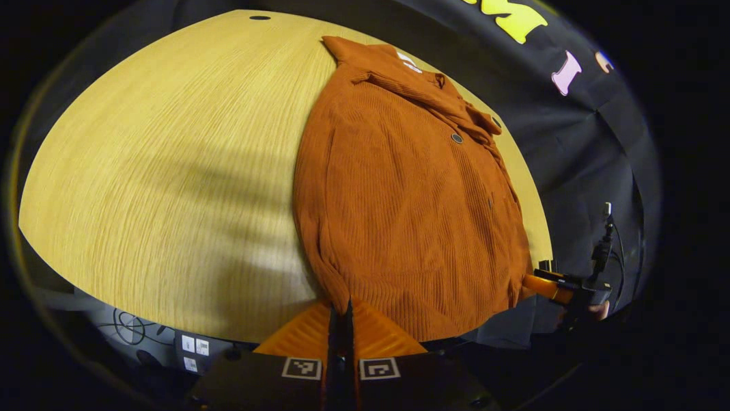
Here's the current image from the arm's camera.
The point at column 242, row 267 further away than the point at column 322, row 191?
No

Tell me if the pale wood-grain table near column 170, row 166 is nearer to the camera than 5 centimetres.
No

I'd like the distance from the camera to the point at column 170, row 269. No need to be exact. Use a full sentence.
The distance between the lens and the point at column 170, row 269 is 9 centimetres.

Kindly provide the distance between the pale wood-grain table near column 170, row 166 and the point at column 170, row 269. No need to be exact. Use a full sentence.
Taking depth into account, the pale wood-grain table near column 170, row 166 and the point at column 170, row 269 are 8 centimetres apart.

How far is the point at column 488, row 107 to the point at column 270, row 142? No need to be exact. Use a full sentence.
The segment joining the point at column 488, row 107 and the point at column 270, row 142 has a length of 92 centimetres.

